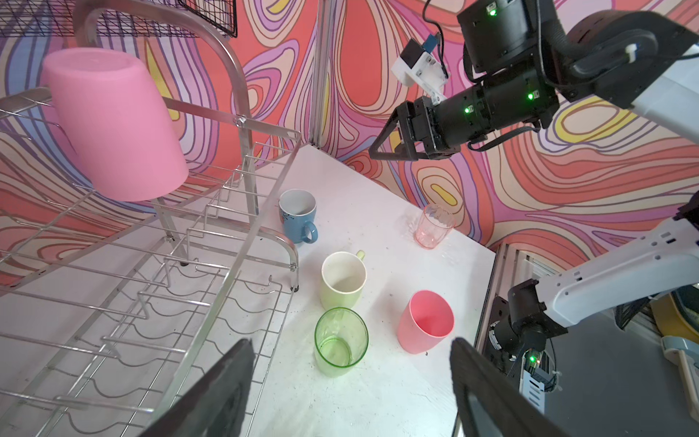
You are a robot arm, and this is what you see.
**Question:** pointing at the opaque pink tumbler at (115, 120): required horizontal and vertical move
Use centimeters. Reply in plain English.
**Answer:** Centering the claw on the opaque pink tumbler at (115, 120) means moving it 18.4 cm to the left and 6.3 cm up.

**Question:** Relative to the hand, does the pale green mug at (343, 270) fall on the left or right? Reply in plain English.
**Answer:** For alignment with the pale green mug at (343, 270), the direction of travel is left.

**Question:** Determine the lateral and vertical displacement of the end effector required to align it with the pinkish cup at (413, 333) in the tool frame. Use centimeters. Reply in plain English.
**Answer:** In gripper coordinates, pointing the fingers straight at the pinkish cup at (413, 333) calls for a shift of 10.7 cm to the right and 26.2 cm down.

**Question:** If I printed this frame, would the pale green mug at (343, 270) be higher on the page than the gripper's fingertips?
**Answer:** Yes.

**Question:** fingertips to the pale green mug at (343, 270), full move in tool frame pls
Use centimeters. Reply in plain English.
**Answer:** Using the gripper's own axes, the move from the fingertips to the pale green mug at (343, 270) is 1.2 cm to the left, 22.3 cm down and 32.7 cm forward.

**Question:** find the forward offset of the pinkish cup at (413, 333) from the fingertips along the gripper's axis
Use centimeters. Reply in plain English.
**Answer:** The gripper's remaining advance to be level with the pinkish cup at (413, 333) is 22.1 cm.

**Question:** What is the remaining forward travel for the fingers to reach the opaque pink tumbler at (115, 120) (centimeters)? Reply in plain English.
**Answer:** Measured along the approach axis, the fingertips are short of the opaque pink tumbler at (115, 120) by 14.3 cm.

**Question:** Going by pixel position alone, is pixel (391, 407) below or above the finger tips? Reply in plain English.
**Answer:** In the frame, pixel (391, 407) is below the finger tips.

